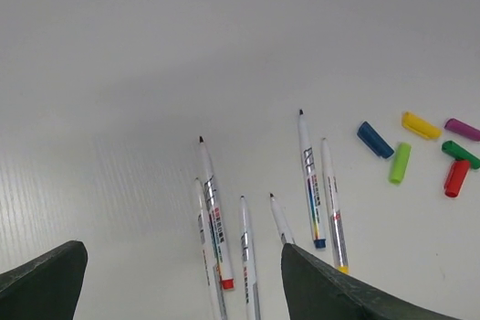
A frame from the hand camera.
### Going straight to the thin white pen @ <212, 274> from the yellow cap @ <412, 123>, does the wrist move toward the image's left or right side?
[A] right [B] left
B

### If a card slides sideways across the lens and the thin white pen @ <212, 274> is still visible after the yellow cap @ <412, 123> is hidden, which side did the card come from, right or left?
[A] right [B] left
A

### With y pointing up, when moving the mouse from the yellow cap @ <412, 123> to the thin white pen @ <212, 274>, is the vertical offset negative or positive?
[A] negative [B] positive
A

